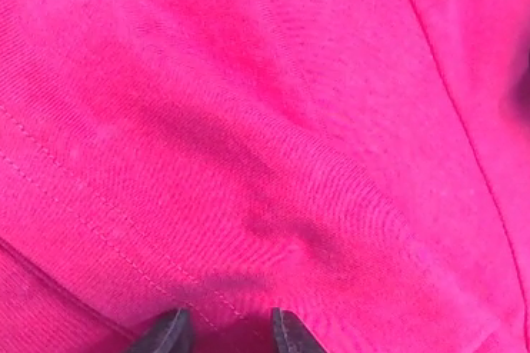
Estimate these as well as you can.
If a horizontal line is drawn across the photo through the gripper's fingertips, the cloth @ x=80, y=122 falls above it.
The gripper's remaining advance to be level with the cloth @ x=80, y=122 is 4 centimeters.
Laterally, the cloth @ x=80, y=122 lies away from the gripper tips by 4 centimeters to the left.
